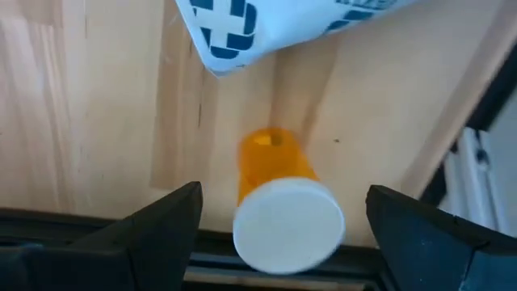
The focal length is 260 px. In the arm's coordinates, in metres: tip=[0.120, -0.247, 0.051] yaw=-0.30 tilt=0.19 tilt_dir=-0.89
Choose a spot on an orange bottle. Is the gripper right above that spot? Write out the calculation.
Orange bottle: at (278, 194)
Going straight down, the gripper lands at: (281, 186)
Offset right in the picture ≈ -0.001 m
Offset up in the picture ≈ -0.003 m
Picture right, in the arm's axes = (cos(yaw), sin(yaw)) = (cos(-0.30), sin(-0.30)) = (0.955, -0.296)
Picture up, in the arm's axes = (-sin(yaw), cos(yaw)) = (0.296, 0.955)
Move = offset right × picture right + offset up × picture up = -0.001 × (0.955, -0.296) + (-0.003) × (0.296, 0.955) = (-0.002, -0.003) m
New position = tip + move = (0.120, -0.247) + (-0.002, -0.003) = (0.118, -0.250) m
Distance to move = √((-0.002)² + (-0.003)²) = 0.004 m
Lined up (within 0.02 m)? 0.004 < 0.02, so yes
